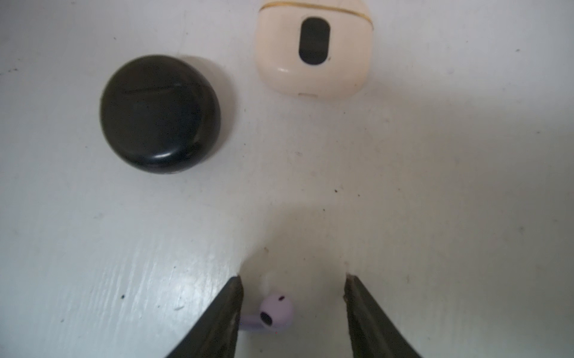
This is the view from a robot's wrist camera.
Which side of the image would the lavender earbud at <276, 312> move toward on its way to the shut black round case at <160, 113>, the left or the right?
left

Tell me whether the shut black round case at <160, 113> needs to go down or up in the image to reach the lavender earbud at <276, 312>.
down

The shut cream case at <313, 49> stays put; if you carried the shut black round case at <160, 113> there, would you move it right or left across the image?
right

